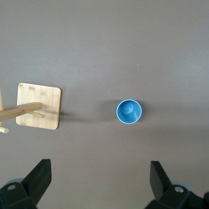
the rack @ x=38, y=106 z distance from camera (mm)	619
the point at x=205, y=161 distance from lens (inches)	25.2
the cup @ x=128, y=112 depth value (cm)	63.4
